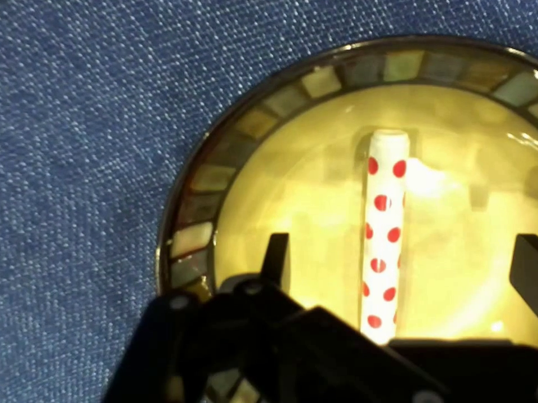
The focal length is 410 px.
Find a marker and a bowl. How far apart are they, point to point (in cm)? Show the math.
Marker: pixel (384, 235), depth ~ 19.0 cm
Bowl: pixel (308, 168), depth ~ 18.6 cm
Gap across the image ~ 4.7 cm
Depth gap = 19.0 - 18.6 = 0.4 cm
Total distance = sqrt(gap across the image**2 + depth gap**2) = sqrt(4.7**2 + 0.4**2) = 4.7 cm
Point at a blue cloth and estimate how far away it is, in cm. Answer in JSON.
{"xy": [62, 140], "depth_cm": 20.5}
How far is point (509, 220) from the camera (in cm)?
19.0
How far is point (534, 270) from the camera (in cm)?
14.2
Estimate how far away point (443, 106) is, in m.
0.169
